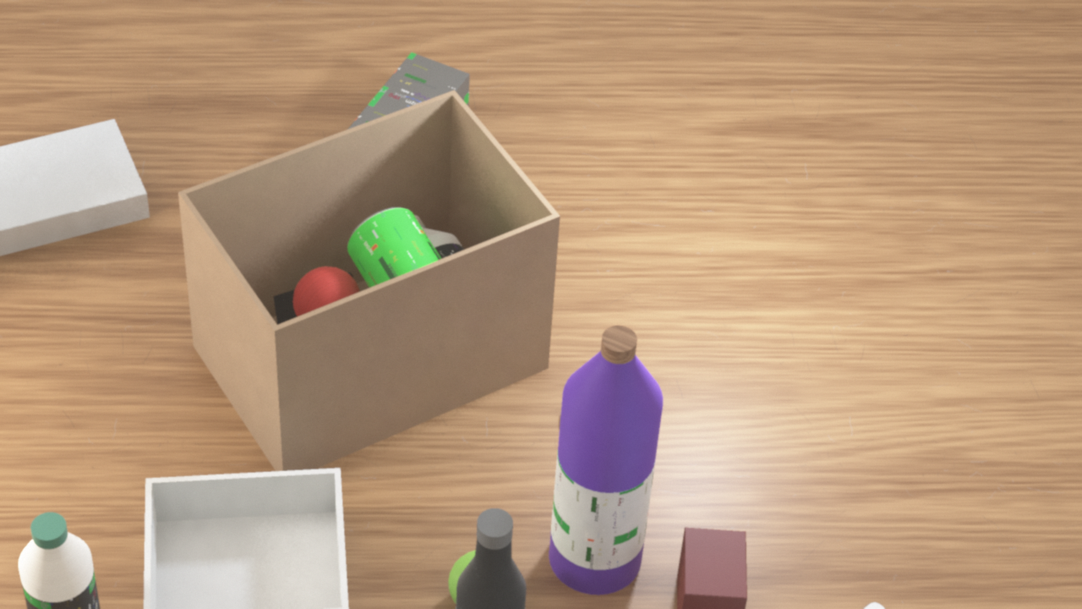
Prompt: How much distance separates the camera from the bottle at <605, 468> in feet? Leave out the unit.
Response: 6.4

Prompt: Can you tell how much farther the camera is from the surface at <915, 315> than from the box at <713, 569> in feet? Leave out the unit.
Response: 1.1

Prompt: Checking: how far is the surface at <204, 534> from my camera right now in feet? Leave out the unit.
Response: 7.0

